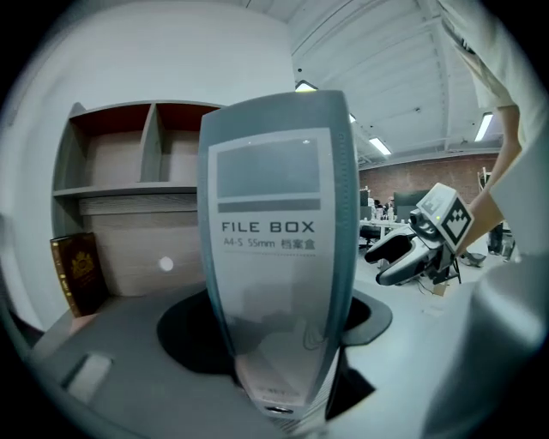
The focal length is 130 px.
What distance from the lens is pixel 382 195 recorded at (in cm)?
397.8

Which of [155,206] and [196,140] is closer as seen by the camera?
[155,206]

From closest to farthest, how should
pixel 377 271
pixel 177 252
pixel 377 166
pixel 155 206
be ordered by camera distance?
pixel 155 206, pixel 177 252, pixel 377 271, pixel 377 166

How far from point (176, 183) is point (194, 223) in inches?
6.69

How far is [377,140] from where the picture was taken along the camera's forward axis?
224.7 cm

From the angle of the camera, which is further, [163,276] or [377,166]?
[377,166]

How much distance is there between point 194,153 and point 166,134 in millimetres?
119

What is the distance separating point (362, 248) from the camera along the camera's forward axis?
8.605ft

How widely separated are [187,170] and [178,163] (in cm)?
3.6

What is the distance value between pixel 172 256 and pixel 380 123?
389.7 centimetres

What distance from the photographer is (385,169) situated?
3778 mm

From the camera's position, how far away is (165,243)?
1.066ft

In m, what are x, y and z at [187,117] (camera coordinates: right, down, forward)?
(-0.249, -0.282, 0.266)

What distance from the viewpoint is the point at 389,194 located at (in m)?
3.753

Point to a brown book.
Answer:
[78, 275]

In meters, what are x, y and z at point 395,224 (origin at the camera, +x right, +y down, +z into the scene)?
(1.767, 0.101, 1.511)

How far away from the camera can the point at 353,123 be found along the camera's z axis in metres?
2.236

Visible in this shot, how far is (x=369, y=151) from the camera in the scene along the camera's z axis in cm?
343.4
